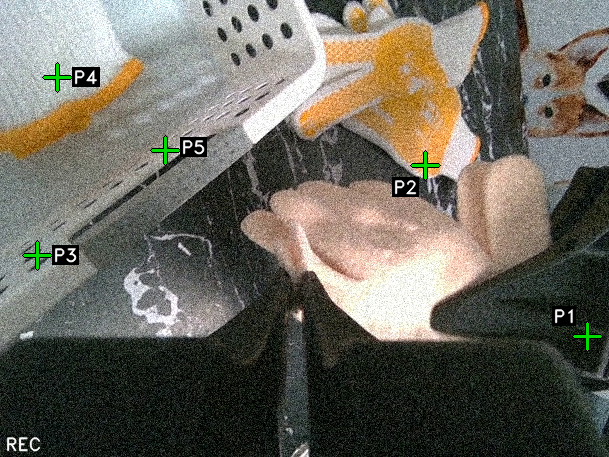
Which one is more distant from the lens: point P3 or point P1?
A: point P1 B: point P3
A
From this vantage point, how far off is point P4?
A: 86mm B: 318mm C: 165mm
C
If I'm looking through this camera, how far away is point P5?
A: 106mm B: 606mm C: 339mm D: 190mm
D
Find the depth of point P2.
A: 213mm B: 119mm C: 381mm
C
